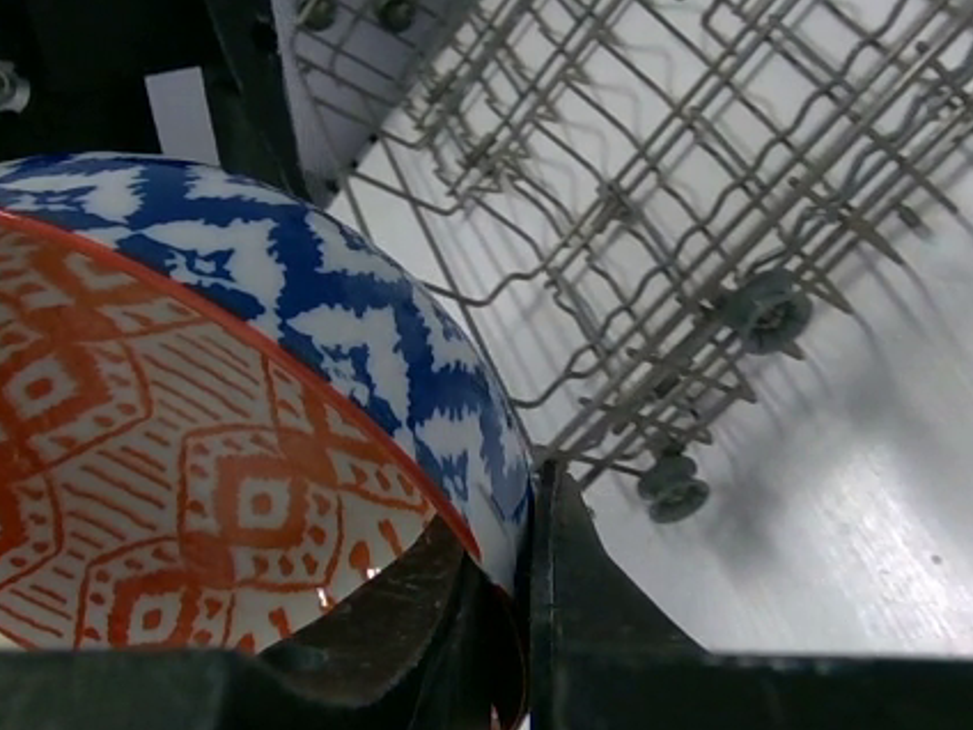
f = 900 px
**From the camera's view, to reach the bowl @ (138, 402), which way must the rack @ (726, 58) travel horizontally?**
left

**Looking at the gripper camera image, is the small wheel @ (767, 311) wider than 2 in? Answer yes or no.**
no

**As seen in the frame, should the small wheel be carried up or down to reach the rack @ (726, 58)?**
up

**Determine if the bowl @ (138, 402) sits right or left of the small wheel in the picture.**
left

